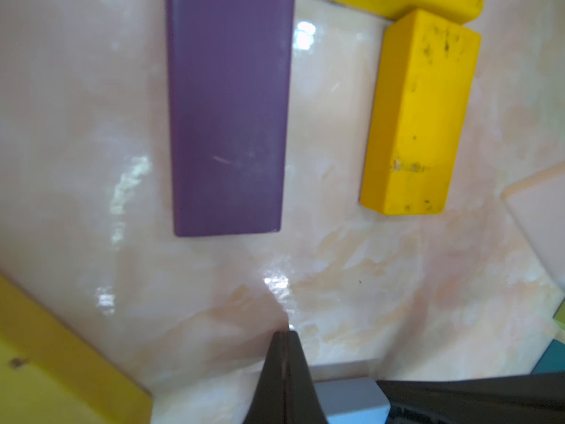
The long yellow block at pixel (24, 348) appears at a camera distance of 6 cm.
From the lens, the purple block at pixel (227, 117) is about 6 cm away.
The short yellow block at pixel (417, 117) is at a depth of 8 cm.
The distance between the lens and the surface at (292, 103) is 8 cm.
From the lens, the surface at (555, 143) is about 13 cm away.
